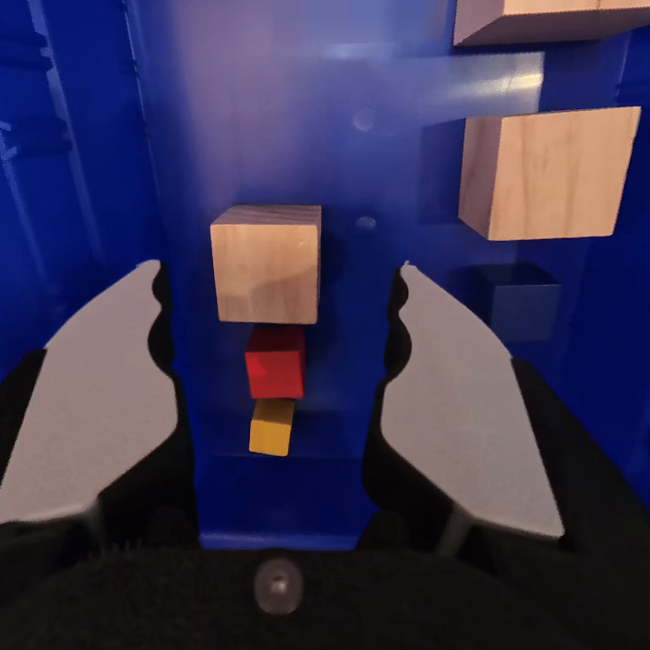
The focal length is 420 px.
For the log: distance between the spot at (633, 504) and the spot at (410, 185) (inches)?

5.4

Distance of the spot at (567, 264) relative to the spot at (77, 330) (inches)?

7.5

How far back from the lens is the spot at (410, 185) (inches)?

6.9

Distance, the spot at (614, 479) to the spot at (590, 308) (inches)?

5.3

